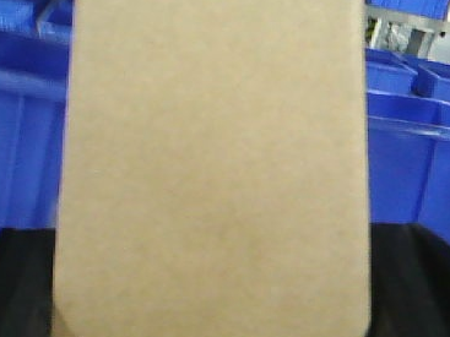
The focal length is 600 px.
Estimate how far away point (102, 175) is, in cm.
9.0
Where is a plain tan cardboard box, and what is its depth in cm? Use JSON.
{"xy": [211, 276], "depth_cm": 9.0}
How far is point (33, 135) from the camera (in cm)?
56.4
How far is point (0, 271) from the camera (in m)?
0.09
